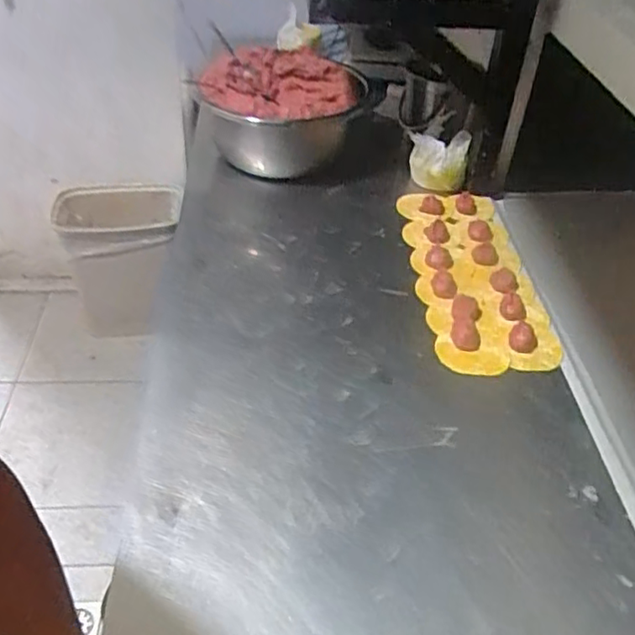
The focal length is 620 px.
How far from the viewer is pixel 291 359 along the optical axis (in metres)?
0.71

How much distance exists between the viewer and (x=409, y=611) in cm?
51.6

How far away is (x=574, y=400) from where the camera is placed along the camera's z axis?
69.1cm

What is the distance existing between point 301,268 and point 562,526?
1.455 ft

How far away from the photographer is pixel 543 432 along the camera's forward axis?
2.124ft

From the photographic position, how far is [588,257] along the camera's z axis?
1.21 m

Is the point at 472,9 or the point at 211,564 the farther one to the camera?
the point at 472,9

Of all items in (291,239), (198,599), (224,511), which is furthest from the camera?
(291,239)

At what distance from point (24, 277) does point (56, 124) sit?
1.576ft

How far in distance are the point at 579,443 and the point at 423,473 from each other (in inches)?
6.81

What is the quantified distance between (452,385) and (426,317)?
4.19 inches

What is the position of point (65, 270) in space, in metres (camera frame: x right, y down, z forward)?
(-0.720, -0.133, 1.767)

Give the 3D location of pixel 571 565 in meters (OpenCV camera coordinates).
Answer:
(0.227, 0.222, 0.555)

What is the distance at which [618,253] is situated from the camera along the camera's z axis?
1181mm

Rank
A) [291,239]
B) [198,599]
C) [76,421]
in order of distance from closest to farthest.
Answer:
[198,599], [291,239], [76,421]

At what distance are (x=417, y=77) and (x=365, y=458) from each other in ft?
2.08

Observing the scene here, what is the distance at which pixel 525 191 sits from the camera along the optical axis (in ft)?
3.42

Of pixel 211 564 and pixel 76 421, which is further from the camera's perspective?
pixel 76 421

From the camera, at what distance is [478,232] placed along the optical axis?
89.5cm

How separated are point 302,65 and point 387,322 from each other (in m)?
0.49

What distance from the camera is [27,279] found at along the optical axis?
1.85 meters

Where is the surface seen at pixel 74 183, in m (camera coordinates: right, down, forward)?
(-0.657, -0.362, 1.673)
